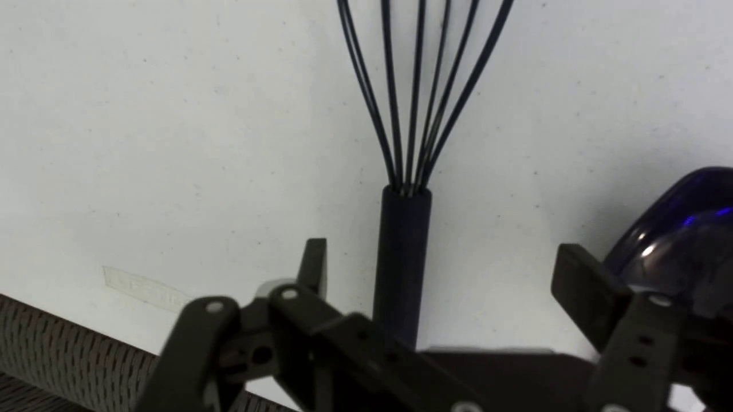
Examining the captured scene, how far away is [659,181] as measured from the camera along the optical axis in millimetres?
172

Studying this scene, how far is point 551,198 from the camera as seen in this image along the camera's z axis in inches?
7.29

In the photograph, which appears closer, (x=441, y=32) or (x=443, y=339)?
(x=441, y=32)

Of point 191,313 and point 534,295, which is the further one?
point 534,295

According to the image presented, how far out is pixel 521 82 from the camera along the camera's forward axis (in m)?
0.17

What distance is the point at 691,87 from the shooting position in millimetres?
158

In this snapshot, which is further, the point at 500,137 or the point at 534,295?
the point at 534,295

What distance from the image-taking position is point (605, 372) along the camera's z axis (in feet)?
0.26

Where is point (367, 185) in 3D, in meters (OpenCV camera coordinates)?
(0.000, -0.011, 0.205)

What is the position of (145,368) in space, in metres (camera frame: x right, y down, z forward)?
(-0.209, 0.152, 0.396)

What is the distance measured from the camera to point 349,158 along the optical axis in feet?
0.67

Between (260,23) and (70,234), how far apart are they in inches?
7.48

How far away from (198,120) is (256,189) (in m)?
0.04

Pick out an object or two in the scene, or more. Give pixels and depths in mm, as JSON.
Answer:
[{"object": "whisk", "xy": [406, 229], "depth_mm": 187}]

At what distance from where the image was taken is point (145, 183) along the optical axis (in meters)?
0.24

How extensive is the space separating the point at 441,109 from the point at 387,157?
3.2 centimetres

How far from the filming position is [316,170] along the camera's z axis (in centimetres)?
20.9
